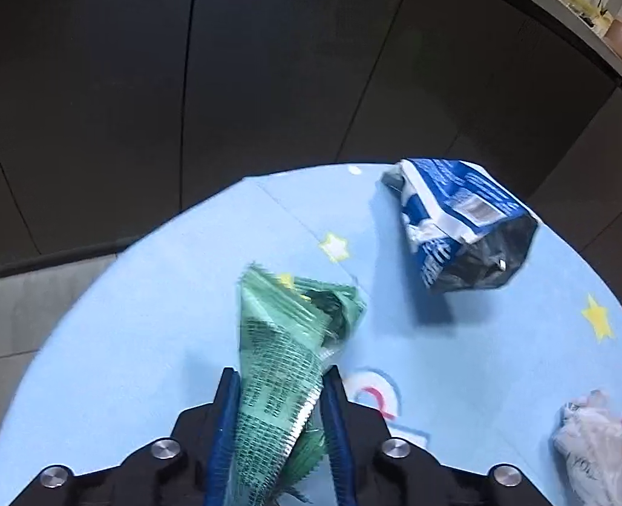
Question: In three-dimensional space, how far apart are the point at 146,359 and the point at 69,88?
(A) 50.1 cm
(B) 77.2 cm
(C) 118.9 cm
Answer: (A)

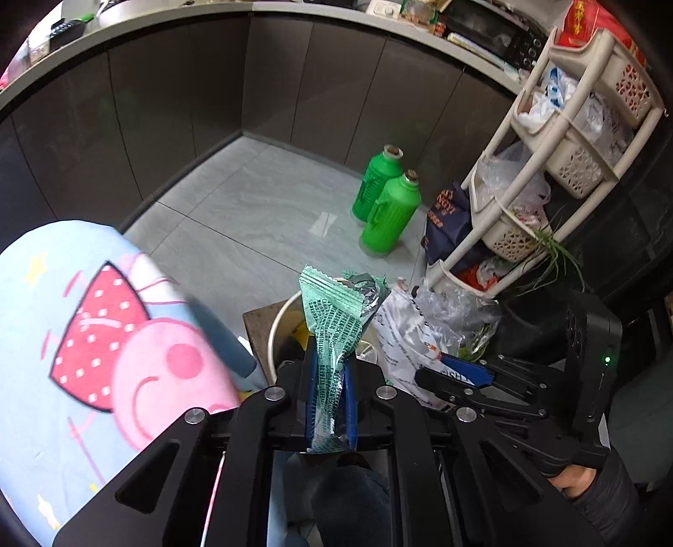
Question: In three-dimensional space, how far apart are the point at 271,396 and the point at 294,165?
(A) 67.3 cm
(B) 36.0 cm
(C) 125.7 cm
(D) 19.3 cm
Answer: (C)

